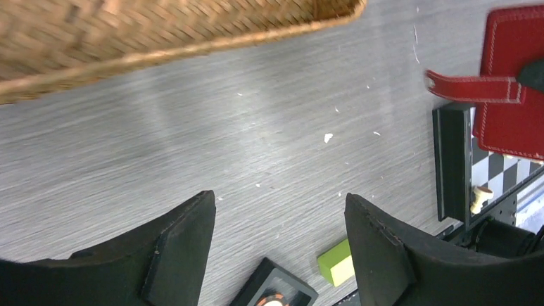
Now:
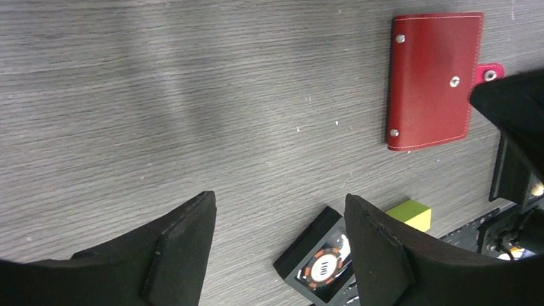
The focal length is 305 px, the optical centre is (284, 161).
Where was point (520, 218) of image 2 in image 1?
[475, 231]
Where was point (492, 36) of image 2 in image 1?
[401, 80]
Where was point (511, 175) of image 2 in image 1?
[451, 196]
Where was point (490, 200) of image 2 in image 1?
[439, 220]
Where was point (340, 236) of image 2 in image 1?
[281, 282]
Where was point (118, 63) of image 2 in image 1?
[41, 179]
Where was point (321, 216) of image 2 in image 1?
[261, 266]
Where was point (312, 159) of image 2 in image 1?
[240, 220]
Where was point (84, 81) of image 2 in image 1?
[12, 199]
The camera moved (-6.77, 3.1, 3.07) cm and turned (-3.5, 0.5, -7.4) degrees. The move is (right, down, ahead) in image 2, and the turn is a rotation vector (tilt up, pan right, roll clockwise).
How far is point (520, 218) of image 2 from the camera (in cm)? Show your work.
Match in image 1: (475, 231)
Lens distortion: small
Without the rotation = (475, 231) rotated by (3.5, -0.5, 7.4) degrees = (459, 235)
Disparity in x = 459 − 520 = -61 px
Pixels from centre = 459 − 284 = 175 px
Depth = (focal length × move right − pixels from centre × move ahead) / disparity = (305 × (-6.77) − 175 × 3.07) / (-61) = (-2064.85 − 537.25) / (-61) = -2602.1 / (-61) = 42.7 cm
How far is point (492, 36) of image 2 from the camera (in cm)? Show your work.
Match in image 1: (401, 80)
Lens distortion: small
Without the rotation = (401, 80) rotated by (3.5, -0.5, 7.4) degrees = (411, 76)
Disparity in x = 411 − 492 = -81 px
Pixels from centre = 411 − 284 = 127 px
Depth = (focal length × move right − pixels from centre × move ahead) / disparity = (305 × (-6.77) − 127 × 3.07) / (-81) = (-2064.85 − 389.89) / (-81) = -2454.74 / (-81) = 30.3 cm
